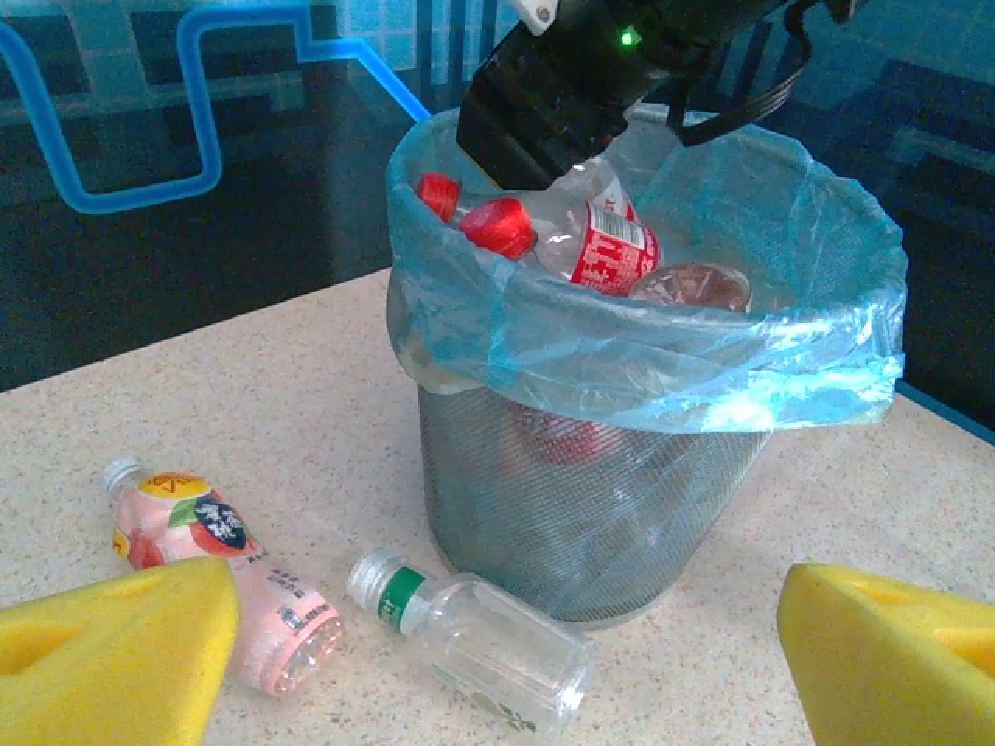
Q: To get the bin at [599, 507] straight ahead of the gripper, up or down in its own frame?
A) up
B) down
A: B)
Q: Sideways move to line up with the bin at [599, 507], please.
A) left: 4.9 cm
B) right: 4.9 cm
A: B)
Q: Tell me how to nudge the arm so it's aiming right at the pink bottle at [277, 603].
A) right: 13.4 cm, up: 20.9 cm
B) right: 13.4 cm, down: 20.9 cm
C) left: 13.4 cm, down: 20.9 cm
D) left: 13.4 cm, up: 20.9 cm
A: C)
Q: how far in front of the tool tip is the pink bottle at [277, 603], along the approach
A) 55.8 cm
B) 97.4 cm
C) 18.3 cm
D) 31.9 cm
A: C)
